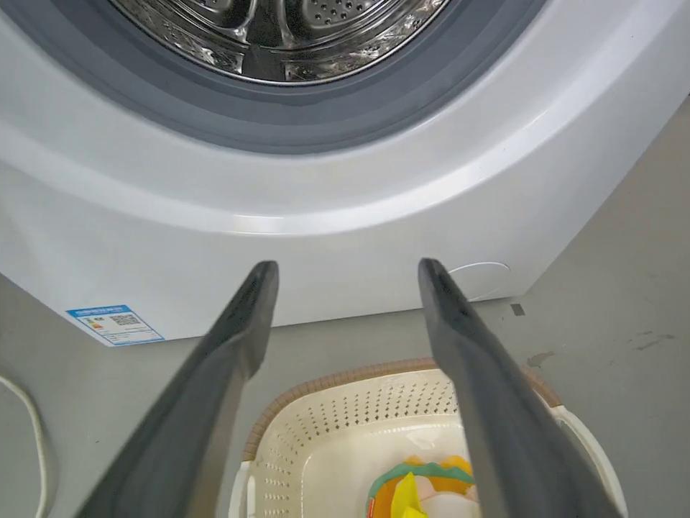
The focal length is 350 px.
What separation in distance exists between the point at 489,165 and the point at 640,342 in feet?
1.450

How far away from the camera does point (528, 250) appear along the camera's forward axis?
417 millimetres

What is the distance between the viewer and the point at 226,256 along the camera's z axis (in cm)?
35.4

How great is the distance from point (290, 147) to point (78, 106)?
0.472ft

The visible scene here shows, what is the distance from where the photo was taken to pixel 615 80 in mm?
237

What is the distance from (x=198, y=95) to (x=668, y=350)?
27.63 inches

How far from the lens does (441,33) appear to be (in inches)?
10.38

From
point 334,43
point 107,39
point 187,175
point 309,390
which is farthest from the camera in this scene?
point 334,43

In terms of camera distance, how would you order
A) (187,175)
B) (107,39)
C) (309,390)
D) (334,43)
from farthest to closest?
(334,43) > (309,390) > (187,175) > (107,39)

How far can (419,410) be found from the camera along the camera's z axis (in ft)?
1.444

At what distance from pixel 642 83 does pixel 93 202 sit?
42.9 centimetres

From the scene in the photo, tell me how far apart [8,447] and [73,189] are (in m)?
0.424

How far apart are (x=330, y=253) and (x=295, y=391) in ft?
0.455

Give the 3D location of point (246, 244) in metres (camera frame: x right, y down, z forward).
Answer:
(-0.096, -0.013, 0.341)

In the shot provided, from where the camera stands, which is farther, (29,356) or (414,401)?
(29,356)

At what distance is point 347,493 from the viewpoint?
417 mm

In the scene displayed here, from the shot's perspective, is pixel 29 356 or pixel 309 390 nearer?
pixel 309 390

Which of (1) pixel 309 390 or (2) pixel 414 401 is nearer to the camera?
(1) pixel 309 390

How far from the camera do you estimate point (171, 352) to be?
51.7cm

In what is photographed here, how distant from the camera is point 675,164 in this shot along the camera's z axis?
0.729 metres

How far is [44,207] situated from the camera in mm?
274

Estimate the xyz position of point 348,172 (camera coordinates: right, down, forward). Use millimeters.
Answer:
(2, -76, 308)

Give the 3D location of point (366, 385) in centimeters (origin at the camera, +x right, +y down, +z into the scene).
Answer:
(2.1, 12.8, 35.6)
